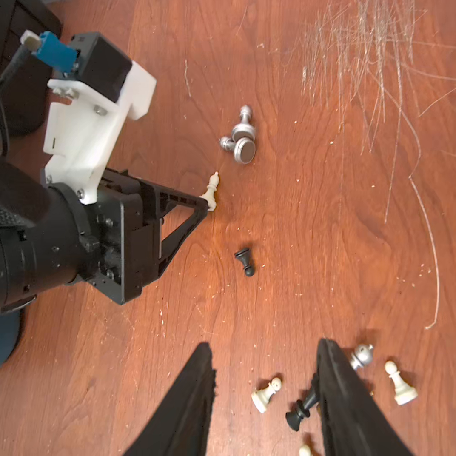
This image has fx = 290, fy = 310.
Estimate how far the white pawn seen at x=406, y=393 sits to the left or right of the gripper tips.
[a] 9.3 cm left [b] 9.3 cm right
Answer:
[b] 9.3 cm right
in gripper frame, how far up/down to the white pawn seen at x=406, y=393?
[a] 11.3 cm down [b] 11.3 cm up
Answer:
[a] 11.3 cm down
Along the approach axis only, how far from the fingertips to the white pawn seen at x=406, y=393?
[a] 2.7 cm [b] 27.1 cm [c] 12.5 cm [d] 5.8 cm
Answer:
[d] 5.8 cm
